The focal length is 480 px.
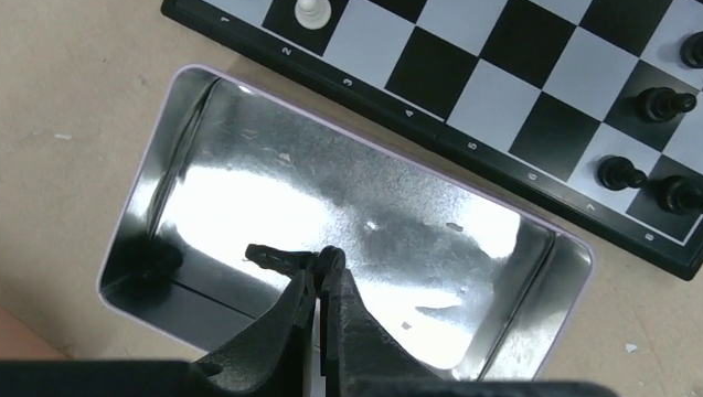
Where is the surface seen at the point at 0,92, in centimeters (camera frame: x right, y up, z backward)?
(-18.3, 5.5, -24.5)

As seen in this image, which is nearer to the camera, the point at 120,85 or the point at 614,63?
the point at 614,63

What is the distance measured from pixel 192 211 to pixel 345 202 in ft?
0.262

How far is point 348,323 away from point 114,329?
21.3 centimetres

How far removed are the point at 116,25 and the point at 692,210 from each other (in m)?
0.290

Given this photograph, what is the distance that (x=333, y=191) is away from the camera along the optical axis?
0.789 feet

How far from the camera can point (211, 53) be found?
0.774ft

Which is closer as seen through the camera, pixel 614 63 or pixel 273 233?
pixel 614 63

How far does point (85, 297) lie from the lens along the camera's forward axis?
0.851ft

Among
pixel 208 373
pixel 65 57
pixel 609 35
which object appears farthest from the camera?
pixel 65 57

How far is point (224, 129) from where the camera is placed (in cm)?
23.7

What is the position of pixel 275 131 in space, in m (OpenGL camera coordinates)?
(-0.038, 0.033, -0.237)

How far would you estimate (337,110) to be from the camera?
23.4cm

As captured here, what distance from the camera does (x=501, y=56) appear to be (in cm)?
21.4

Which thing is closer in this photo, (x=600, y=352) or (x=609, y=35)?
(x=609, y=35)

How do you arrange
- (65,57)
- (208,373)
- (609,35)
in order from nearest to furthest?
(208,373)
(609,35)
(65,57)

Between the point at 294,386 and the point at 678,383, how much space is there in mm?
265

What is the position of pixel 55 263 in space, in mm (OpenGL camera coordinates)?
(-162, -35, -258)

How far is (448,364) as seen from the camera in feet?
0.827

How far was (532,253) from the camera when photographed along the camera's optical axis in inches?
9.42

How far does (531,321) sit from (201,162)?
0.597 ft

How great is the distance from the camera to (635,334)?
247 millimetres

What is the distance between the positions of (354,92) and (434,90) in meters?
0.036
